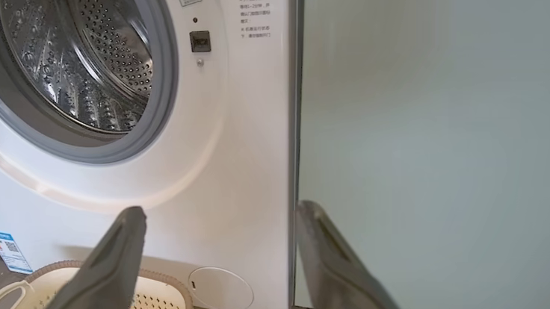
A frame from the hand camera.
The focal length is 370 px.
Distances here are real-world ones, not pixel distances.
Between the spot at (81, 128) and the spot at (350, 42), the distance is 42.2 cm.
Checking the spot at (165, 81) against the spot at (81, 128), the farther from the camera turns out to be the spot at (81, 128).
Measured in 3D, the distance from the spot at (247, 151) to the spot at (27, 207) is 42.3 cm.
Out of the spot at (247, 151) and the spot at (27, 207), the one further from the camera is the spot at (27, 207).
